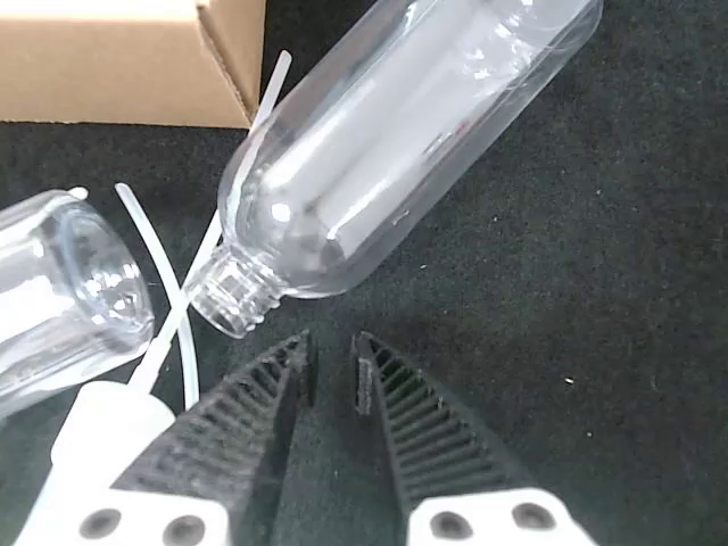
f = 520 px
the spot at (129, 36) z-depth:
100 millimetres
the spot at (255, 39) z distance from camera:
135 millimetres
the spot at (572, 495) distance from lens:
133 millimetres
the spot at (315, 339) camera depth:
138 millimetres
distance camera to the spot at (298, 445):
136 millimetres
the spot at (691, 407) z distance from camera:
134 millimetres
